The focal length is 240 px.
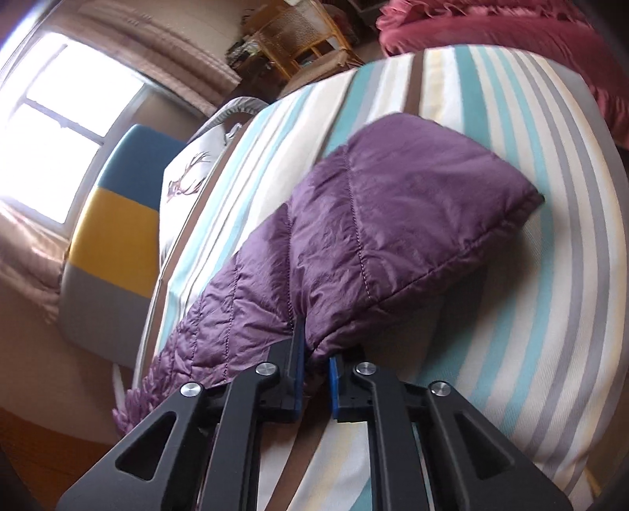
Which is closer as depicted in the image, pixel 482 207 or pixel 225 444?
pixel 225 444

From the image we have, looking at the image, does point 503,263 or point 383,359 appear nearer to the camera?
point 503,263

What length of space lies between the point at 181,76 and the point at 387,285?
5.114 feet

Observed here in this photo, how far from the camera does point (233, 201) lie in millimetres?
259

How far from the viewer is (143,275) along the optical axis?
86.9 centimetres

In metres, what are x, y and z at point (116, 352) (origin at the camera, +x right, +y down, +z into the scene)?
(-0.907, 0.419, 0.765)

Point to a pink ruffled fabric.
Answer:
(511, 35)

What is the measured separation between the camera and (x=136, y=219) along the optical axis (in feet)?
2.77

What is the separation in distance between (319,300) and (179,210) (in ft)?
2.16

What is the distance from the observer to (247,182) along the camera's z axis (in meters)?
0.25

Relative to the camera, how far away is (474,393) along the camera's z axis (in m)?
0.07

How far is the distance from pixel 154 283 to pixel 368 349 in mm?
1086

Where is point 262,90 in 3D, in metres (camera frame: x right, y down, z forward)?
(-0.331, -1.071, 1.222)

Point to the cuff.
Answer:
[523,204]

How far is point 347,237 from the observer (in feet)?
0.33

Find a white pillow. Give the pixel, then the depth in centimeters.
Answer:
[193,177], 63.1 centimeters

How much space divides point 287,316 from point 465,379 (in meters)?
0.09

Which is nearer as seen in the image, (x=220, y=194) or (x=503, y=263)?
(x=503, y=263)

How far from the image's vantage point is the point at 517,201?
6.1 cm

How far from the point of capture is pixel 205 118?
115.6 centimetres
